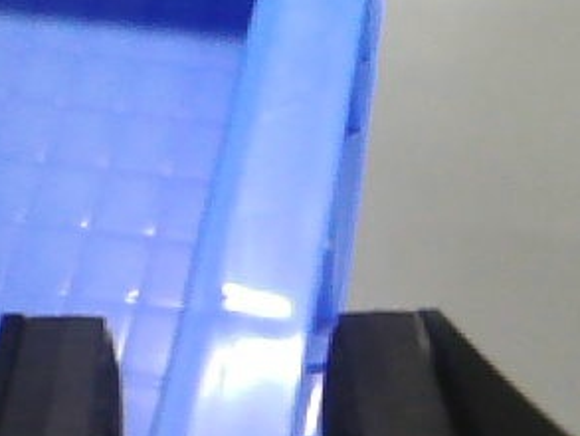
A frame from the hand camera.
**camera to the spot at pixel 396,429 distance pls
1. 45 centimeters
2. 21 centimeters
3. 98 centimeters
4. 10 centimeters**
4.

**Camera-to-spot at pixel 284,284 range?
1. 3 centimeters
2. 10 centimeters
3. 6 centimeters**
2.

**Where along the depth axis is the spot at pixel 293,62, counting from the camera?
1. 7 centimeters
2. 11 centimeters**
2.

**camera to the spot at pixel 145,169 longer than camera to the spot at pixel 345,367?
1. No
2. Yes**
2.

